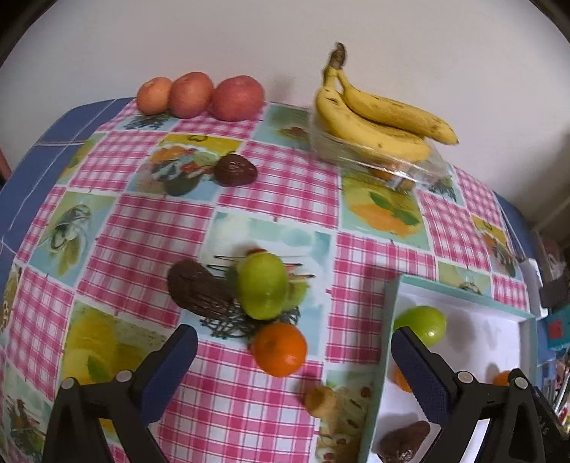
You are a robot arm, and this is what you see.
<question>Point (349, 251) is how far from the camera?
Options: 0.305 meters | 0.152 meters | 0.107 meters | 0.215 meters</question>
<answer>0.215 meters</answer>
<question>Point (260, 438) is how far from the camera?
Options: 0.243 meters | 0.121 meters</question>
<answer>0.121 meters</answer>
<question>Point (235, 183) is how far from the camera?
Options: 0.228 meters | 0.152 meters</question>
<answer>0.228 meters</answer>
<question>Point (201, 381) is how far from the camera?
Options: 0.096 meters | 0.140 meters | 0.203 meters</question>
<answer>0.140 meters</answer>
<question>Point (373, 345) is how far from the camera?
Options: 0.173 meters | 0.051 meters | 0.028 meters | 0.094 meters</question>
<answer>0.173 meters</answer>
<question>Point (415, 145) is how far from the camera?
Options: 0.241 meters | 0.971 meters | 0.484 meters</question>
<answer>0.241 meters</answer>
